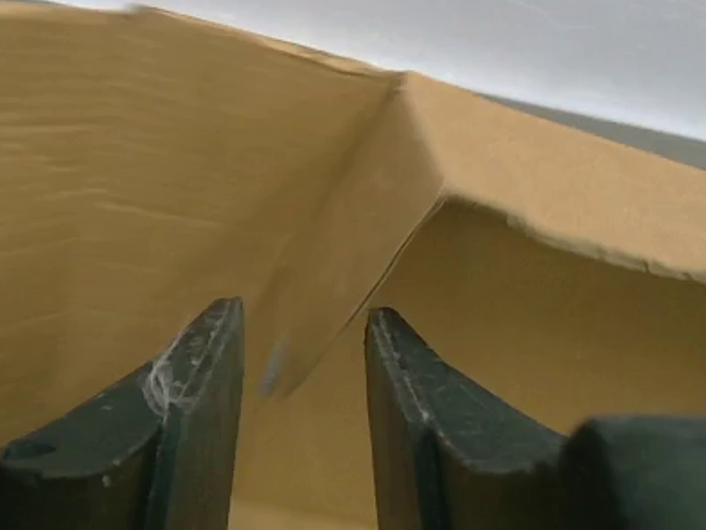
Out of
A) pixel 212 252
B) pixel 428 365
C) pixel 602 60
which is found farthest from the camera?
pixel 602 60

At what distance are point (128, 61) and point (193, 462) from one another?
0.089m

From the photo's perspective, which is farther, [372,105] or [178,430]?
[372,105]

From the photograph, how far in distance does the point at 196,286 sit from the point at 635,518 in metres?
0.163

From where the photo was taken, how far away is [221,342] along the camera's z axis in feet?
0.407

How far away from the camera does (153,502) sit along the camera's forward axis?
0.074 m

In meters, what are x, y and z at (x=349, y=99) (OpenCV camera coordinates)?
(-0.001, -0.038, 0.161)

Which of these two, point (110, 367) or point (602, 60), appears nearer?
point (110, 367)

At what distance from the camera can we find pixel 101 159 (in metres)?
0.157

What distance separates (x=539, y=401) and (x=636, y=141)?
41.4 cm

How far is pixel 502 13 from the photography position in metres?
0.523

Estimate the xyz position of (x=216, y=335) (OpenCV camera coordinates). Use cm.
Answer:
(-2.4, 1.2, 12.5)

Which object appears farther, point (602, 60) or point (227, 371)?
point (602, 60)

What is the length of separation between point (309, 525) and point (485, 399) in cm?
17.4

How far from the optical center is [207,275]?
0.619 feet

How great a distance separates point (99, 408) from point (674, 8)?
0.566 m

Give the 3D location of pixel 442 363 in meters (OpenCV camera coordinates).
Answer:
(0.014, 0.015, 0.111)

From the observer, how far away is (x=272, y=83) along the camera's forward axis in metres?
0.155

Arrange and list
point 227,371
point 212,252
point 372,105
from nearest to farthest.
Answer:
point 227,371 < point 372,105 < point 212,252

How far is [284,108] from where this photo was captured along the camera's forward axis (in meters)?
0.160

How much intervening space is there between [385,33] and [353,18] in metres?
0.028

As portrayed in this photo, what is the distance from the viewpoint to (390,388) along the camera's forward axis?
11.0 cm

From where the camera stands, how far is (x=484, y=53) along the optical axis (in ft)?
1.798
